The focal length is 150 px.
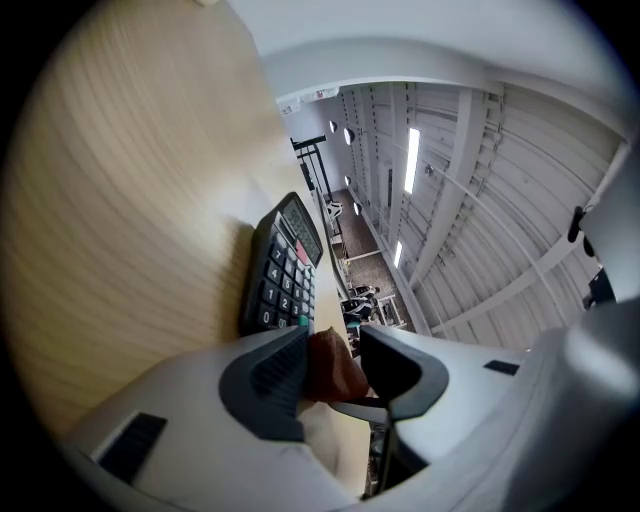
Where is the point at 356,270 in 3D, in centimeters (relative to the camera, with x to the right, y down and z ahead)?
(77.8, 60.9, 463.9)

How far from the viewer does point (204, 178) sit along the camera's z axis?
3.20 inches

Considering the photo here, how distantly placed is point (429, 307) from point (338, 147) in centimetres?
592.1

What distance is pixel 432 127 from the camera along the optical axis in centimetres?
188.4

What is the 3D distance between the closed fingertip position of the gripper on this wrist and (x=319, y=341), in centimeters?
2.7

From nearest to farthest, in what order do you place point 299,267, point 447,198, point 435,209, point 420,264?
point 299,267 → point 447,198 → point 435,209 → point 420,264

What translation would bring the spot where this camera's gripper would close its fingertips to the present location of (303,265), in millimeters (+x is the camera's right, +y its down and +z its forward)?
(-40, -37, 60)

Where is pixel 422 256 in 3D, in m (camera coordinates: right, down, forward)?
(2.228, 0.135, 3.374)

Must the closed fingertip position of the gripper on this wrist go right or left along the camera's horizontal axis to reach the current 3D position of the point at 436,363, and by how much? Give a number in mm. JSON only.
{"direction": "right", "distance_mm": 34}

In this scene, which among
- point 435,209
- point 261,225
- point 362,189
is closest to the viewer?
point 261,225

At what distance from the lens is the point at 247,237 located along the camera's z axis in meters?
0.123

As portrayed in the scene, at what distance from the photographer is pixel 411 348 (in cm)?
5.8

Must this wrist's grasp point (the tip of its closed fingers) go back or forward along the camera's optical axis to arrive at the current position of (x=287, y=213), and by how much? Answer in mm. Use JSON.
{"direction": "forward", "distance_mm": 33}

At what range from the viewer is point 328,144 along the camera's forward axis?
180.47 inches

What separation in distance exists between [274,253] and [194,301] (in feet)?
0.218

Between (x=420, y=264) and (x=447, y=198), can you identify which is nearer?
(x=447, y=198)

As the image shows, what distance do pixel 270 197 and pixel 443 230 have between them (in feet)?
10.858

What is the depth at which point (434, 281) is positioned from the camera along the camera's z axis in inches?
138.07

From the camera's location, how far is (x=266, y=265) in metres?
0.104

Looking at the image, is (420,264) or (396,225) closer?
(420,264)

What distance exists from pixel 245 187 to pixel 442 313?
4734 mm

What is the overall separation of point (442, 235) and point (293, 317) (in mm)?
3447

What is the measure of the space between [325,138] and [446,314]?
5646 millimetres

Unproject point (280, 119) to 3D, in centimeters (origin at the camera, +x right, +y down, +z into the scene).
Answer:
(-18.6, -47.8, 42.6)

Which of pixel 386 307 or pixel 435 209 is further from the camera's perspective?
pixel 386 307

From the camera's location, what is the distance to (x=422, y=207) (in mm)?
3193

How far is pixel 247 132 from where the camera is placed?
159mm
